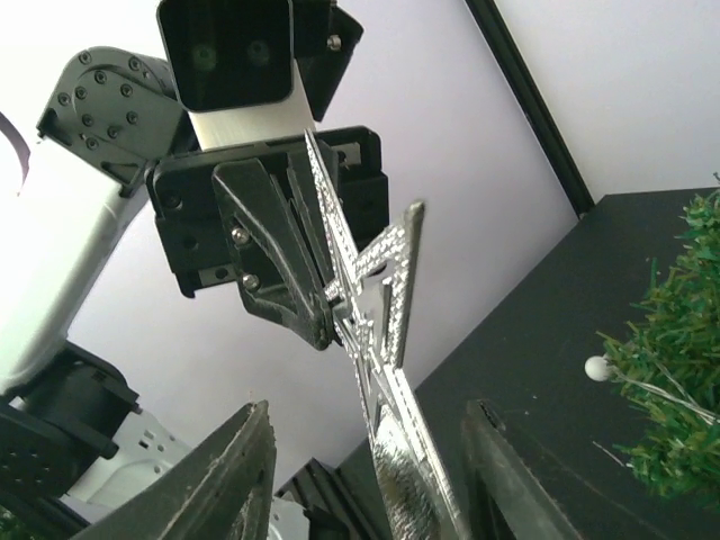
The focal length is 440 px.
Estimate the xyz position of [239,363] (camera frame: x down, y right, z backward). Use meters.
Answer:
(0.146, -0.184, -0.693)

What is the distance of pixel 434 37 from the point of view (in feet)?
2.508

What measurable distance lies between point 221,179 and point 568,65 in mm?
782

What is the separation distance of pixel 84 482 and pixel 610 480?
18.53 inches

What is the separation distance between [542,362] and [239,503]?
617 mm

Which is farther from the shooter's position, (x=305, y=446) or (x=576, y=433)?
(x=305, y=446)

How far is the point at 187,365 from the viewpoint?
66.5 centimetres

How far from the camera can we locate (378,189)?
0.666 ft

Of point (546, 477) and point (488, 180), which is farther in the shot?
point (488, 180)

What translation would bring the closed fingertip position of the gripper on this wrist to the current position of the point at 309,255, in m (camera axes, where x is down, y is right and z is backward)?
(-0.038, -0.017, -0.045)

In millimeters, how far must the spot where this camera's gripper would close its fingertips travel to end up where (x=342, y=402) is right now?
697

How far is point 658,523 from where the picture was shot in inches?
15.04

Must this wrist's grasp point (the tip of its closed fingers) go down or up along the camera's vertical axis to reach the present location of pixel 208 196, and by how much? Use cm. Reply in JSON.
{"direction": "up", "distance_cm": 6.3}

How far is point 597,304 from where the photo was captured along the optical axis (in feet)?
2.096

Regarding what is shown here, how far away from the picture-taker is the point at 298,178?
0.160 m

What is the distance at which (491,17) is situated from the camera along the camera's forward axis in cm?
77.2

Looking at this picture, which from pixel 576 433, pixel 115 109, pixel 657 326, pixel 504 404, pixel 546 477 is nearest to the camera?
pixel 546 477

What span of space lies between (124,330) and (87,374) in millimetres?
308

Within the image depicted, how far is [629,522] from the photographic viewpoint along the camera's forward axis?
1.199 feet

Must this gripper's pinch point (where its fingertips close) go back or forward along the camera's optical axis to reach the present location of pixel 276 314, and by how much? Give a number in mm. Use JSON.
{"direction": "forward", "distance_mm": 70}

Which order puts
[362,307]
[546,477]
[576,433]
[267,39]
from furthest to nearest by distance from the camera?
[576,433]
[267,39]
[362,307]
[546,477]

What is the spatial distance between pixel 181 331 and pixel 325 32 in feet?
1.908

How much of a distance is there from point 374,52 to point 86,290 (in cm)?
61.2

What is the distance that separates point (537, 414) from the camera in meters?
0.550

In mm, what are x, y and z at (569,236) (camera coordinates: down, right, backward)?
(-65, 404, -826)

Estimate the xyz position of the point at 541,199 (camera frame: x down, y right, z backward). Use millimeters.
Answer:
(-145, 376, -887)
